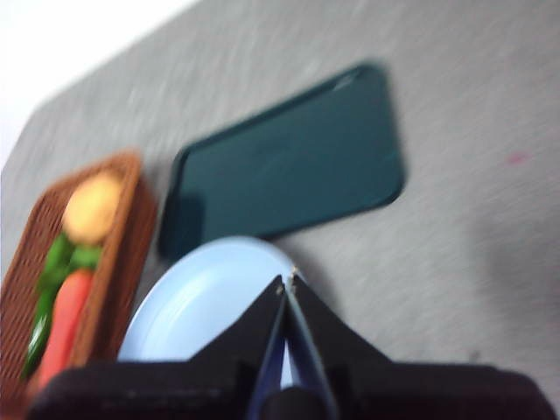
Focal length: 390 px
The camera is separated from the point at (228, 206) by 15.2 in.
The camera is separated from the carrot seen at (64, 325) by 14.9 in.
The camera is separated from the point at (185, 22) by 26.3 in.
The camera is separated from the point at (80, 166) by 25.0 in.
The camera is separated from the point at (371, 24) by 15.9 in.
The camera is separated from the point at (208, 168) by 17.0 in.
